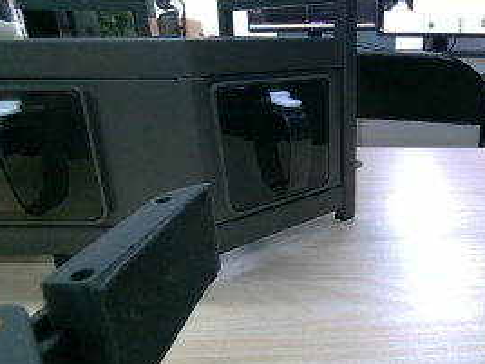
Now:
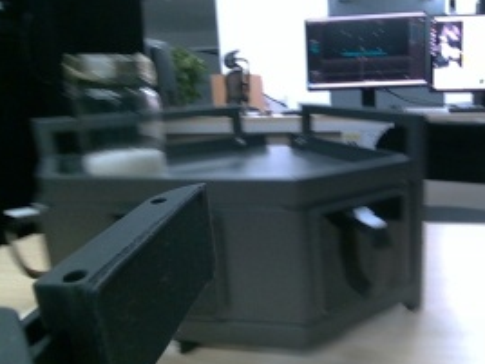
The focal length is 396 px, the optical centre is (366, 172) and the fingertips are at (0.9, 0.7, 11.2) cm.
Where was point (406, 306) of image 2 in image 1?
[337, 217]
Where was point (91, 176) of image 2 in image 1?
out of view
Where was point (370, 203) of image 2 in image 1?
[289, 87]
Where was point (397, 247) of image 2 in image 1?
[321, 144]
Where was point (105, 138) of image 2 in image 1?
out of view
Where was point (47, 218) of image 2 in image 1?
out of view
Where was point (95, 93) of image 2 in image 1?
out of view
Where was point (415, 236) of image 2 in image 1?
[344, 135]
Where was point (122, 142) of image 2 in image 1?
out of view
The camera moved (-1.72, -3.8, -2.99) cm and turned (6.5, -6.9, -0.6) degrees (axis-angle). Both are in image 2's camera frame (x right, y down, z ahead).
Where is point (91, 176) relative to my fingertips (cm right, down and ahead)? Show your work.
Same point in image 1: out of view, so can't triangulate
Estimated depth ≈ 23.1 cm
Right of the camera ≈ -16.2 cm
Down from the camera ≈ 0.3 cm
From the fingertips = (right, down, depth) - fingertips = (-16.2, 0.3, 23.1) - (0.9, 0.7, 11.2) = (-17.1, -0.4, 11.9) cm
Would closing now pinch that exact spot? no
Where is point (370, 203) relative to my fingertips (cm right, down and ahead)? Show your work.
Same point in image 1: (289, 87)
Lens distortion: small
Without the rotation = (289, 87) rotated by (-6.5, 6.9, 0.6) degrees = (339, 134)
Disparity in y = 134 - 203 = -69 px
Pixels from centre = 134 - 172 = -38 px
Depth = (focal length * move down - pixels from centre * move ahead) / disparity = (396 * (-3.8) - (-38) * (-2.99)) / (-69) = (-1504.8 - 113.62) / (-69) = -1618.42 / (-69) = 23.5 cm
Right of the camera = (x - centre x) * depth / focal length = (370 - 366) * 23.5 / 396 = 0.2 cm
Down from the camera = (y - centre y) * depth / focal length = (203 - 172) * 23.5 / 396 = 1.8 cm
From the fingertips = (right, down, depth) - fingertips = (0.2, 1.8, 23.5) - (0.9, 0.7, 11.2) = (-0.7, 1.1, 12.3) cm
Would closing now pinch that exact spot? no
